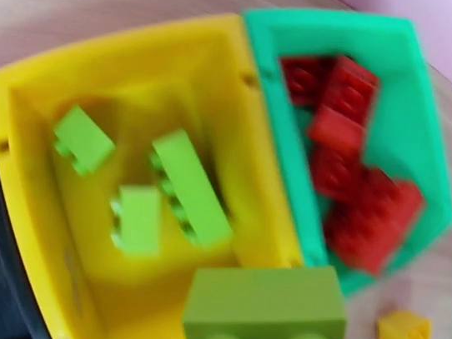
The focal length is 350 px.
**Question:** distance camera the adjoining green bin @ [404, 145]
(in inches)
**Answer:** around 8.8 inches

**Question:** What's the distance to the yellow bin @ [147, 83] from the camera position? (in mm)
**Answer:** around 188 millimeters

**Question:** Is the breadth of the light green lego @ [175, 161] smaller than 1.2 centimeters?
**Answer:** no

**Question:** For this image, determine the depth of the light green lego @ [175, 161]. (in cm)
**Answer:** around 18.0 centimeters

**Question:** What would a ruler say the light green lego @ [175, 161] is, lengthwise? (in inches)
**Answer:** around 2.6 inches

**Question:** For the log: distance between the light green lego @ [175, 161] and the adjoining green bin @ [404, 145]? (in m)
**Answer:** around 0.151 meters

